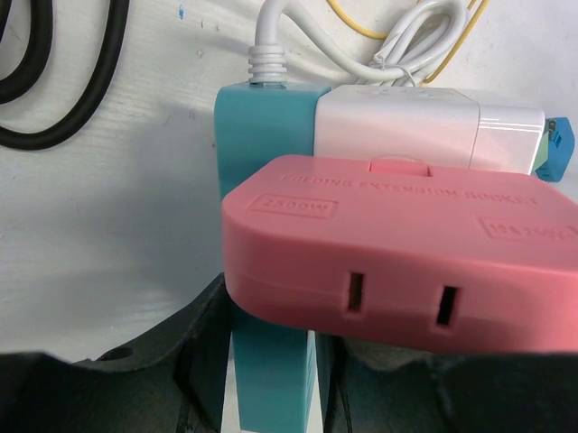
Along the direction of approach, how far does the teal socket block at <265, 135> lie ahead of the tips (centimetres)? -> 0.8 centimetres
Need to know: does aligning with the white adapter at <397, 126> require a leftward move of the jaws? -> no
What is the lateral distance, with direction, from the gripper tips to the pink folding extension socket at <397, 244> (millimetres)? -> right: 25 millimetres
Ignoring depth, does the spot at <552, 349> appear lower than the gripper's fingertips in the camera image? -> yes
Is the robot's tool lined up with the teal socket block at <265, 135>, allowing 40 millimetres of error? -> no
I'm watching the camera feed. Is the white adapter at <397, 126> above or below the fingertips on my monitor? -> above
